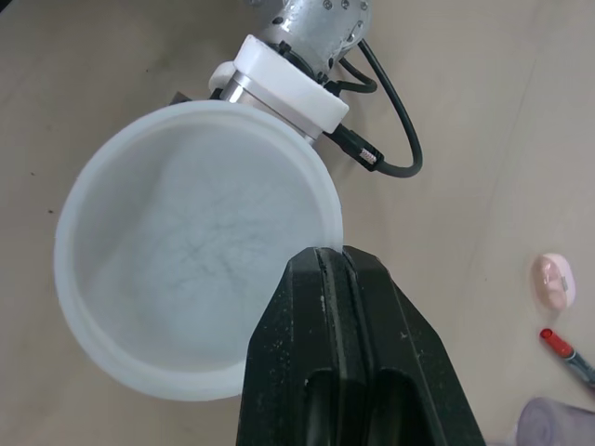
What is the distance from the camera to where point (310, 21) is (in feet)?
0.683

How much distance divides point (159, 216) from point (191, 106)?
1.36 inches

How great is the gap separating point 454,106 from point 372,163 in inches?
7.80

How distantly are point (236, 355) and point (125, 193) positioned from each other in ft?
0.183

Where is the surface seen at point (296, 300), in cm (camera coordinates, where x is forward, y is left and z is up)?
(6.7, 0.1, -1.4)

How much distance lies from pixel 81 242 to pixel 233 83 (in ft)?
0.352

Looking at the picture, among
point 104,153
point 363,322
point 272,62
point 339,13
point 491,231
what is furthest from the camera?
point 491,231

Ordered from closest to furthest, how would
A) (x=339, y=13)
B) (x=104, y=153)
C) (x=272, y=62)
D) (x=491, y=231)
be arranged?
(x=104, y=153) < (x=272, y=62) < (x=339, y=13) < (x=491, y=231)

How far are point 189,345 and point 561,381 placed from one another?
43.0 centimetres

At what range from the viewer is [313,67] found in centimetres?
21.3

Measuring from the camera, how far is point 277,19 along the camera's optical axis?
0.210m

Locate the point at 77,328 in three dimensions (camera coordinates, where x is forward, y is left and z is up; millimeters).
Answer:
(87, 53, -25)

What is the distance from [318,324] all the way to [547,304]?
0.409 metres

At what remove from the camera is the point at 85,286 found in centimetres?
9.2

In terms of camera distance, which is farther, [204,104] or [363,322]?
[204,104]

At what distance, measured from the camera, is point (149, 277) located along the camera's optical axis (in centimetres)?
10.8

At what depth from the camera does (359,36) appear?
226 mm

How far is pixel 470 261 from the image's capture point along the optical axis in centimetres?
33.5

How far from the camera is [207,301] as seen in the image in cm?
11.3

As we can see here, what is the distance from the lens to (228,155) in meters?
0.105

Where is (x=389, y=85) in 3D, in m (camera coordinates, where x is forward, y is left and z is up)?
(0.255, -0.063, 0.097)

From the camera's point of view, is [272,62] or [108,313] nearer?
[108,313]

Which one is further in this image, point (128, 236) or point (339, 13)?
point (339, 13)
